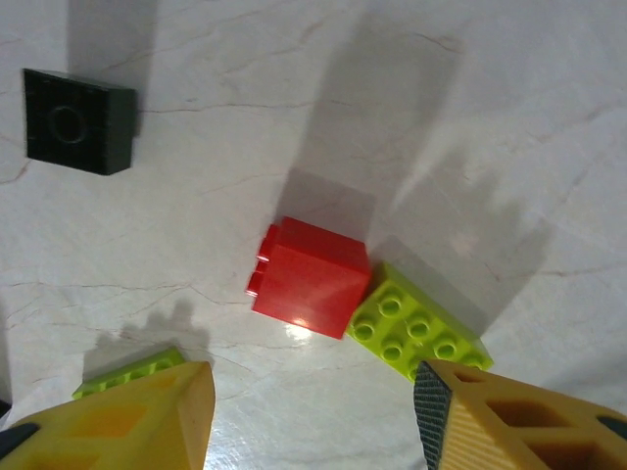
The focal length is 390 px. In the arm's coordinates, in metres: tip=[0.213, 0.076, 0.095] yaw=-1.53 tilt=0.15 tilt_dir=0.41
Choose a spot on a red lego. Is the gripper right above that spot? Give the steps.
Red lego: pixel (308, 283)
Going straight down, the gripper lands at: (322, 283)
Offset right in the image ≈ -0.005 m
Offset up in the image ≈ -0.001 m
Image right, in the arm's axes = (cos(yaw), sin(yaw)) = (cos(-1.53), sin(-1.53)) = (0.041, -0.999)
Image up, in the arm's axes = (-sin(yaw), cos(yaw)) = (0.999, 0.041)
Move = offset right × image right + offset up × image up = -0.005 × (0.041, -0.999) + (-0.001) × (0.999, 0.041) = (-0.001, 0.005) m
Target = tip + move = (0.213, 0.076) + (-0.001, 0.005) = (0.212, 0.081) m
Length of the move = √((-0.001)² + 0.005²) = 0.005 m
Lined up (within 0.02 m)? 0.005 < 0.02, so yes
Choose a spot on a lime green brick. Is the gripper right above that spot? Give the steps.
Lime green brick: pixel (168, 357)
Going straight down, the gripper lands at: (322, 283)
Offset right in the image ≈ -0.078 m
Offset up in the image ≈ -0.055 m
Image right, in the arm's axes = (cos(yaw), sin(yaw)) = (cos(-1.53), sin(-1.53)) = (0.041, -0.999)
Image up, in the arm's axes = (-sin(yaw), cos(yaw)) = (0.999, 0.041)
Move = offset right × image right + offset up × image up = -0.078 × (0.041, -0.999) + (-0.055) × (0.999, 0.041) = (-0.058, 0.076) m
Target = tip + move = (0.213, 0.076) + (-0.058, 0.076) = (0.155, 0.152) m
Length of the move = √((-0.058)² + 0.076²) = 0.096 m
Lined up (within 0.02 m)? 0.096 ≥ 0.02, so no
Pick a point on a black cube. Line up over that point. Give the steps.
Black cube: pixel (81, 119)
Going straight down, the gripper lands at: (322, 283)
Offset right in the image ≈ -0.087 m
Offset up in the image ≈ 0.061 m
Image right, in the arm's axes = (cos(yaw), sin(yaw)) = (cos(-1.53), sin(-1.53)) = (0.041, -0.999)
Image up, in the arm's axes = (-sin(yaw), cos(yaw)) = (0.999, 0.041)
Move = offset right × image right + offset up × image up = -0.087 × (0.041, -0.999) + 0.061 × (0.999, 0.041) = (0.057, 0.089) m
Target = tip + move = (0.213, 0.076) + (0.057, 0.089) = (0.270, 0.165) m
Length of the move = √(0.057² + 0.089²) = 0.106 m
Already lined up (within 0.02 m)? 0.106 ≥ 0.02, so no
